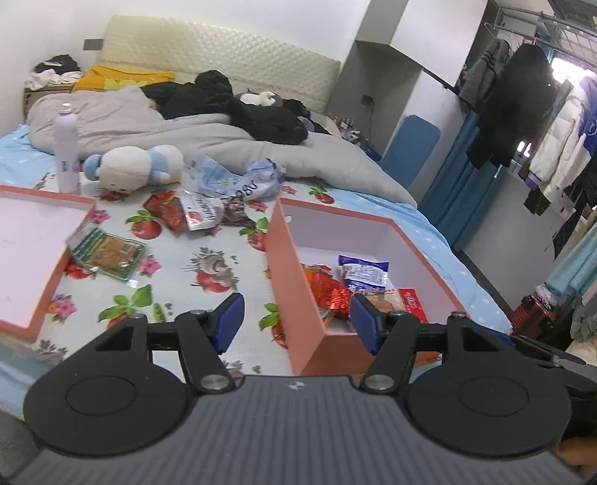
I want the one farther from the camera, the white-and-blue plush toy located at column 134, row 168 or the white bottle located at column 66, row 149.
The white-and-blue plush toy is farther.

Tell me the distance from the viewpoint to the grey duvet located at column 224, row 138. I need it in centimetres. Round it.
Roughly 84 cm from the viewpoint.

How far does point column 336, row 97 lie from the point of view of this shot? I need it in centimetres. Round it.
Approximately 209 cm.

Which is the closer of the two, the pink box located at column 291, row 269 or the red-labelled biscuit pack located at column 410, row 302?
The pink box is in front.

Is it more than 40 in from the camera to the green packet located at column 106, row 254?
No

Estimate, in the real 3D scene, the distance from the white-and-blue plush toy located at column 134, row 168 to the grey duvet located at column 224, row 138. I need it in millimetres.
It comes to 369 mm.

